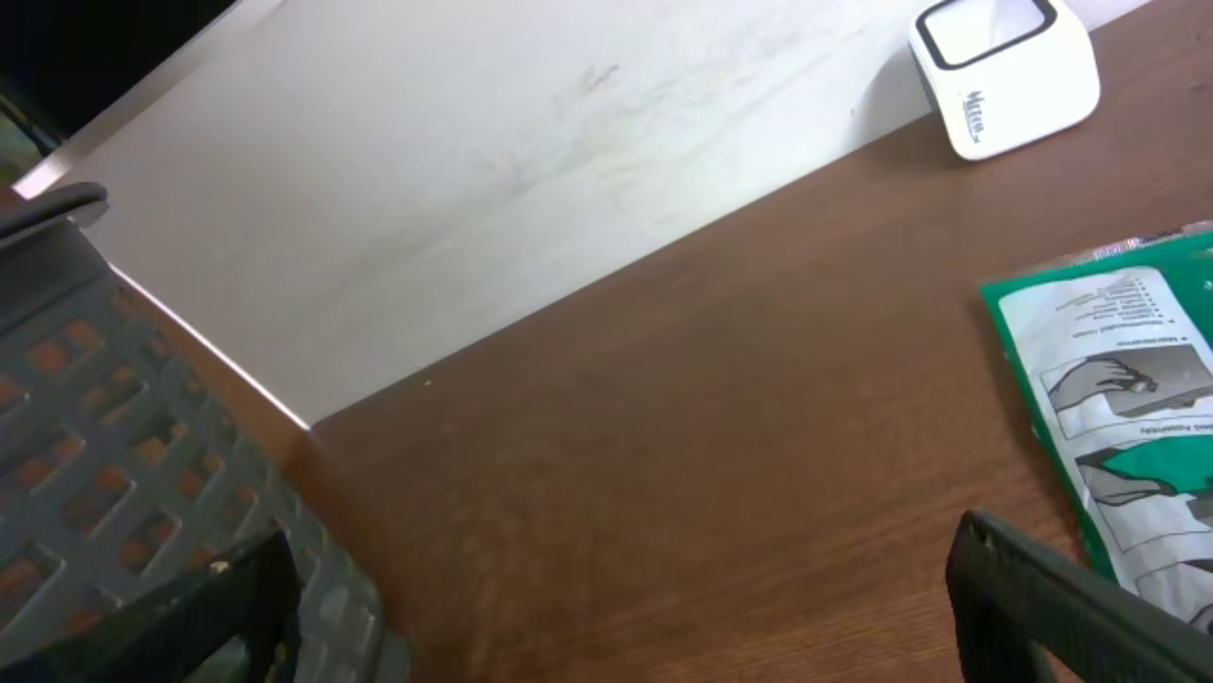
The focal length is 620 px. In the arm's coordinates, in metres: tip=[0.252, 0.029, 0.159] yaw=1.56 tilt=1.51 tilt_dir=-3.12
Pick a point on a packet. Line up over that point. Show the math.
Packet: at (1102, 319)
Going straight down, the gripper lands: below the picture
Gap right in the picture ≈ 0.163 m
Gap up in the picture ≈ 0.169 m
Picture right, in the arm's axes = (cos(yaw), sin(yaw)) = (cos(1.56), sin(1.56)) = (0.011, 1.000)
Picture up, in the arm's axes = (-sin(yaw), cos(yaw)) = (-1.000, 0.011)
Move = gap right × picture right + gap up × picture up = 0.163 × (0.011, 1.000) + 0.169 × (-1.000, 0.011) = (-0.167, 0.165) m
Target = tip + move = (0.252, 0.029) + (-0.167, 0.165) = (0.085, 0.194) m
Distance to move = √((-0.167)² + 0.165²) = 0.235 m
Lined up before the move (within 0.02 m)? 0.235 ≥ 0.02, so no
